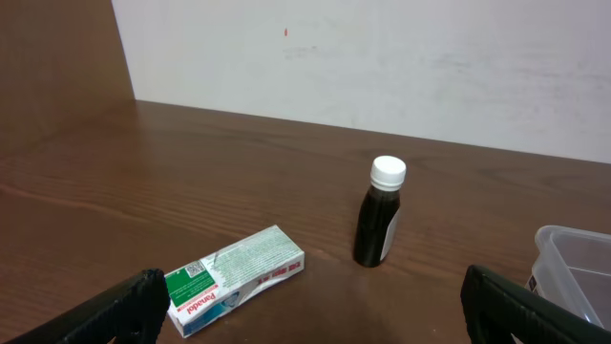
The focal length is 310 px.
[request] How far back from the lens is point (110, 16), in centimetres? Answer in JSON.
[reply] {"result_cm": 60.1}
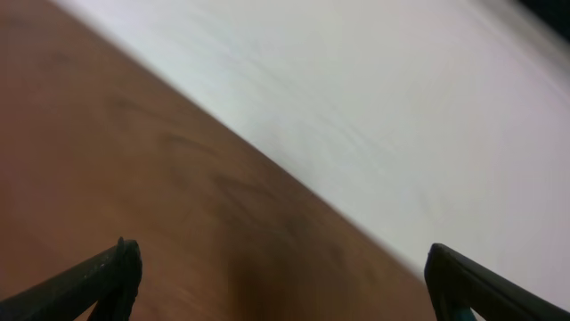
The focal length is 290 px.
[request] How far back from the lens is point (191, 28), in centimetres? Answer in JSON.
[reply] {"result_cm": 42.2}
